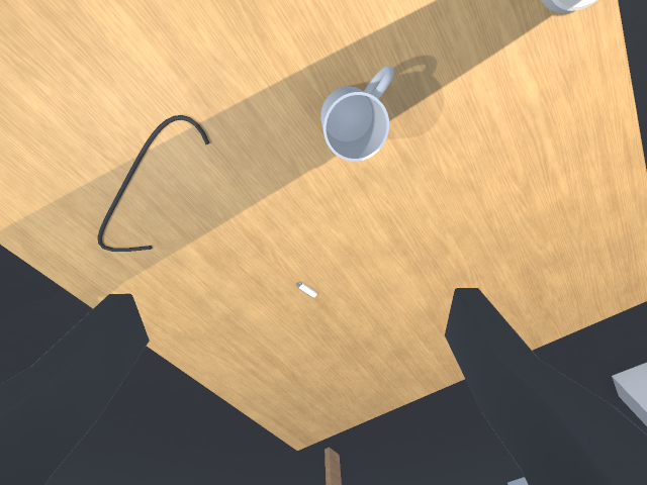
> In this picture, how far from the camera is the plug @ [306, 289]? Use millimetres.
576 millimetres
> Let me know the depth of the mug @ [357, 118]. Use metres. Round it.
0.44 metres
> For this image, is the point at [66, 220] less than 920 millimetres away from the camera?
Yep
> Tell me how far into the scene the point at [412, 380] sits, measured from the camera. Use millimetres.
727 millimetres
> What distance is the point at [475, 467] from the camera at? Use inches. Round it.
88 inches
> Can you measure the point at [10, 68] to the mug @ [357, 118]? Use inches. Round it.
18 inches
